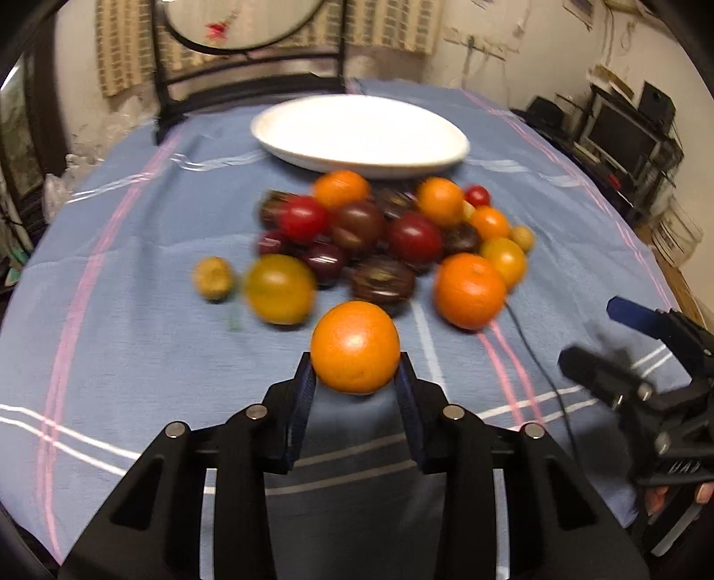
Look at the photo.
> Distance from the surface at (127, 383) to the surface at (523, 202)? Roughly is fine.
0.40 m
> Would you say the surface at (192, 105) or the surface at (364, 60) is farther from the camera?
the surface at (364, 60)
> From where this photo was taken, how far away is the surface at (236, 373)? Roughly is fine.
0.14 m
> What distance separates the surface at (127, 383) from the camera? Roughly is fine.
0.12 m
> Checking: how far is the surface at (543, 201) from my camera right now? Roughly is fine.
0.27 m
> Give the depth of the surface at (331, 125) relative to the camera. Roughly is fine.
0.33 m
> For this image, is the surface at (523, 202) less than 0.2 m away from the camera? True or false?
false
